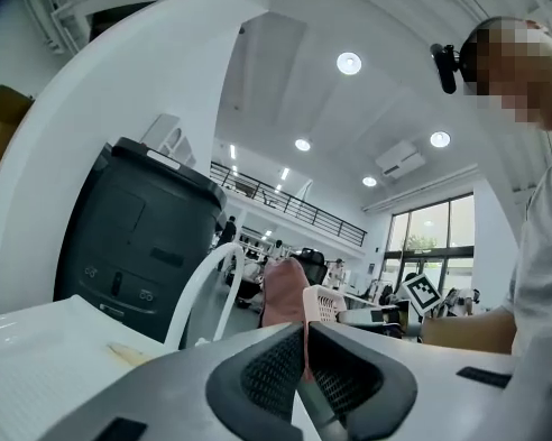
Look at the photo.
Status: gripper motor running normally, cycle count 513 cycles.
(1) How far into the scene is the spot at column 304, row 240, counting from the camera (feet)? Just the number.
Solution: 20.9
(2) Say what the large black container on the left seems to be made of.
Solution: It seems to be made of plastic.
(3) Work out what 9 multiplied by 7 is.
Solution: 9 multiplied by 7 is 63.
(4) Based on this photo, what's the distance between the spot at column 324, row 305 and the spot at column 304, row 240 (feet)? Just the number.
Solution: 20.5
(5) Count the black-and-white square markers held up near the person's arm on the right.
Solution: There is one black-and-white square marker.
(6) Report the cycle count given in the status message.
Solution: 513 cycles.
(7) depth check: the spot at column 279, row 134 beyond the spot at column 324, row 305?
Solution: yes
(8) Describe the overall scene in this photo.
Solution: A gripper with dark, textured fingers reaches over a pale surface in a bright, high-ceilinged room. A big black container stands on the left, and a person with a blurred face is on the right. In the background there are large windows, an upper level with a railing, and some people.
